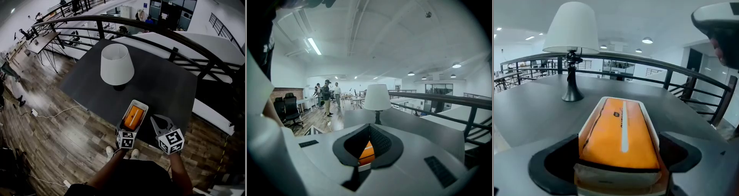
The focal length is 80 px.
measured depth of the surface at (653, 90) (metres):
0.6
camera-nearest of the surface at (617, 64) and the surface at (678, 91):
surface at (678, 91)
depth reading for the surface at (683, 65) (metres):
2.6
spatial distance the surface at (575, 85) to the surface at (683, 65) (metres):
4.0
foreground pick, the surface at (677, 28) vs the surface at (551, 113):
surface at (551, 113)
